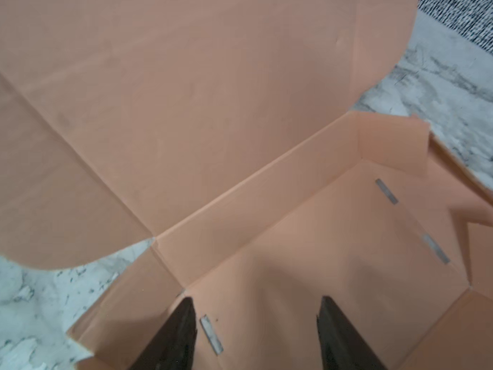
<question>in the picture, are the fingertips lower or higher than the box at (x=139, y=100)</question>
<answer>lower</answer>
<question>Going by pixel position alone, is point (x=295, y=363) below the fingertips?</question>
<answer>yes</answer>
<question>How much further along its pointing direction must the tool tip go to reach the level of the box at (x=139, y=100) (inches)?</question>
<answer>0.7 in</answer>
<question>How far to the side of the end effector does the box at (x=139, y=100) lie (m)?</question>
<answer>0.041 m to the left</answer>
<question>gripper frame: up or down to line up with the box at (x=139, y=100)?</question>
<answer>up</answer>
